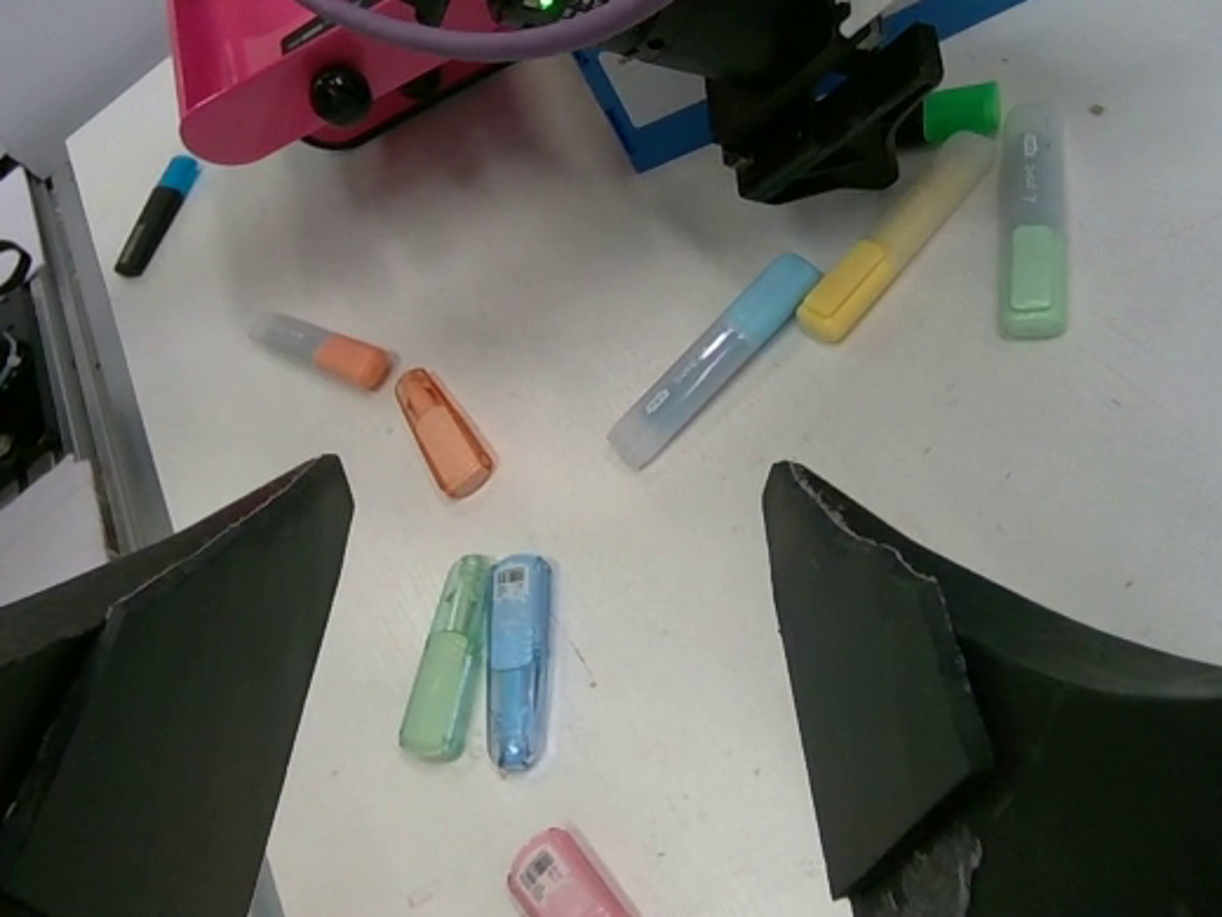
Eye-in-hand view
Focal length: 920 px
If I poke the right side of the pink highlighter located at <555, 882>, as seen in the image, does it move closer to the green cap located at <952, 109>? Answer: no
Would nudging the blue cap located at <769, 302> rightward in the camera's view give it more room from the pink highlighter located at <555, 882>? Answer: yes
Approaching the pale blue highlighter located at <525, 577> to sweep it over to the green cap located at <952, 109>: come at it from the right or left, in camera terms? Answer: left
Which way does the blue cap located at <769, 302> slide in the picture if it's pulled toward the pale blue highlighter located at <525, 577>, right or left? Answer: left
